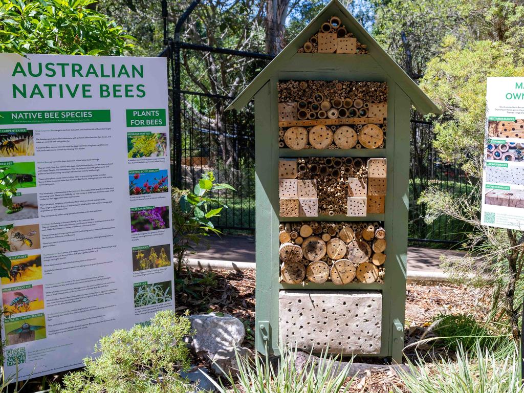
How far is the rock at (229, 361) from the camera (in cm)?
408.2
